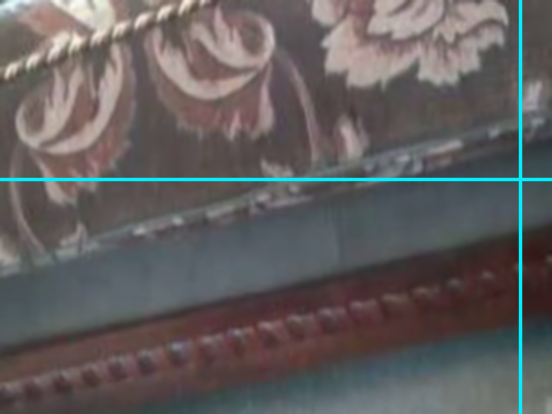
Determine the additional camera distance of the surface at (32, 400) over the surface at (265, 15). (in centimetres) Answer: 18.8
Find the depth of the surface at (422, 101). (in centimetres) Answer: 61.3
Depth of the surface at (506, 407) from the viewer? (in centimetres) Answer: 74.7
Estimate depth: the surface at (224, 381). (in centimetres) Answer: 78.7
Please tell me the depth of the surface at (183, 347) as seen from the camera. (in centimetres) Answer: 78.0
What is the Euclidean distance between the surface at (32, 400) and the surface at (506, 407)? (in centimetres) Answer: 62.0
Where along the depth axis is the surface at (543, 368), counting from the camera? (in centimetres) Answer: 78.8
